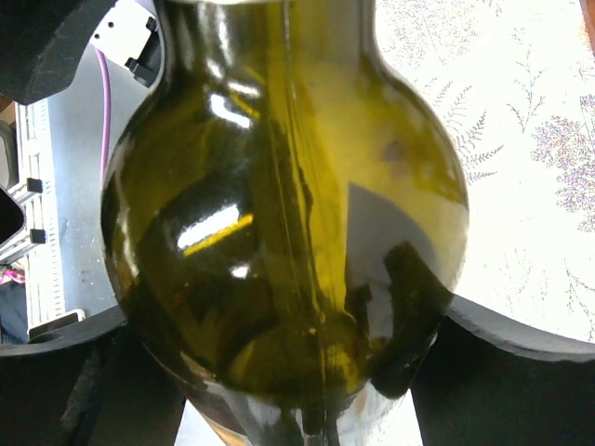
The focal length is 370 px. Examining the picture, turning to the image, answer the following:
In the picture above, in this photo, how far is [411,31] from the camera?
41.2cm

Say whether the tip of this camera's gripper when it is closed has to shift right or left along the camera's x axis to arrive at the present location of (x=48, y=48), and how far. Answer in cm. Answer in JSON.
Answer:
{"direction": "left", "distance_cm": 6.1}

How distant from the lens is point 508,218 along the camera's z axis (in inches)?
13.84

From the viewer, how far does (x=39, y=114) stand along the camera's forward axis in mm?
761

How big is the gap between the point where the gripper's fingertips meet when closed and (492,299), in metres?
0.280

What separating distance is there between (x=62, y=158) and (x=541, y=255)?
805 mm

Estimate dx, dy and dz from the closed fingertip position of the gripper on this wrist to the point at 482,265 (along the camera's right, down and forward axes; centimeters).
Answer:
(18.1, 1.9, 20.9)

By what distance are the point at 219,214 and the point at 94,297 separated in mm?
671

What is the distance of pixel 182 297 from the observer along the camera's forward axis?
64 mm

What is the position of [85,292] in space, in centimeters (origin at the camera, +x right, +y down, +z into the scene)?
(-37.9, 11.5, 63.6)

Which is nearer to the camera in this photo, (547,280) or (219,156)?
(219,156)

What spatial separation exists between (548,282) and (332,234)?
35.4 centimetres

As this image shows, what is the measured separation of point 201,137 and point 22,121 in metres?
0.965

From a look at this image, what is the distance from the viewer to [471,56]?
1.247ft

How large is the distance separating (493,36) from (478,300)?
27.1 centimetres

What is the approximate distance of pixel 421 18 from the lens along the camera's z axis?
0.408 metres

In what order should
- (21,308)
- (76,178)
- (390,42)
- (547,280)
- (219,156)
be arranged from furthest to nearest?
1. (21,308)
2. (76,178)
3. (390,42)
4. (547,280)
5. (219,156)

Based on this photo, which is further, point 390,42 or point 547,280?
point 390,42

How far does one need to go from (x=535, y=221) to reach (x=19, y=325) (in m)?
1.010

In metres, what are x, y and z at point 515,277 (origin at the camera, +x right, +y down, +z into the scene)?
(0.204, 0.048, 0.344)

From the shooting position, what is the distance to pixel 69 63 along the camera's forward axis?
4.20 inches

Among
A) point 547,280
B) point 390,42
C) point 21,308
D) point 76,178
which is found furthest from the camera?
point 21,308

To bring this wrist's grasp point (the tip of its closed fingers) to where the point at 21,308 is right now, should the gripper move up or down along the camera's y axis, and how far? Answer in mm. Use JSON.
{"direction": "down", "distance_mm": 166}

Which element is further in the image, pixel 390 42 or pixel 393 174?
pixel 390 42

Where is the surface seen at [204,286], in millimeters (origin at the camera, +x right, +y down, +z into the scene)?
(-16, 10, 62)

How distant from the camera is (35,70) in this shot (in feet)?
0.306

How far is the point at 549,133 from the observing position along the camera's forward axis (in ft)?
1.121
